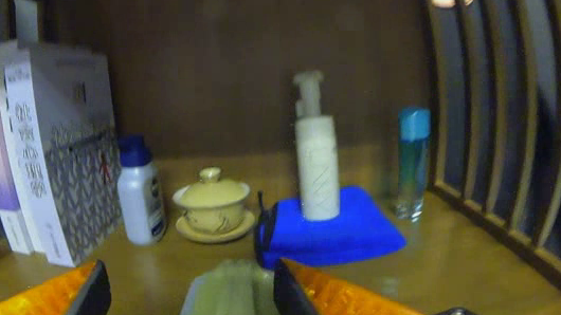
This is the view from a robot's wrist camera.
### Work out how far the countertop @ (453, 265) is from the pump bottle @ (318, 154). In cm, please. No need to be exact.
approx. 20 centimeters

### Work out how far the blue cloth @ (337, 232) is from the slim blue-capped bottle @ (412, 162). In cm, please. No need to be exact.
approx. 12 centimeters

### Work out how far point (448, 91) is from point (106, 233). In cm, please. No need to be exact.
approx. 46 centimeters

